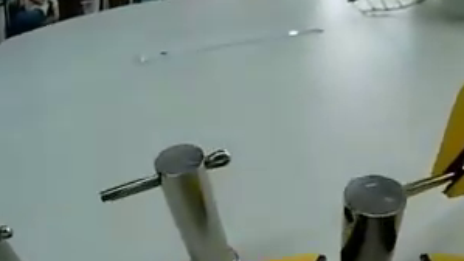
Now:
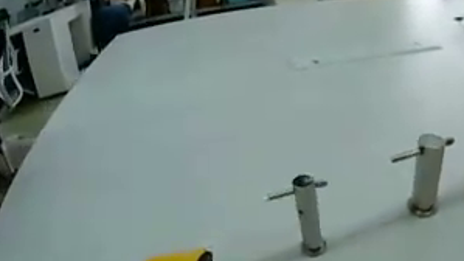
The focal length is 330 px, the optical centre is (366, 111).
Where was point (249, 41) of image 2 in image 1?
[111, 36]
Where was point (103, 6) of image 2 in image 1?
[18, 13]
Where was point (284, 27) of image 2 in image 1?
[155, 19]
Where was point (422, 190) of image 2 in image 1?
[192, 245]
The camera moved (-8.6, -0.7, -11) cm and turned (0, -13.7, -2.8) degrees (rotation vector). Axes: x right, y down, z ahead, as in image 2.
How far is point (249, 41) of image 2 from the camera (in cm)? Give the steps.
Same point in image 1: (111, 36)
Lens distortion: too large to triangulate
Estimated depth: about 66.4 cm
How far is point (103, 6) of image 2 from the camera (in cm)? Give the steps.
Same point in image 1: (18, 13)
Lens distortion: too large to triangulate
Estimated depth: about 270.2 cm
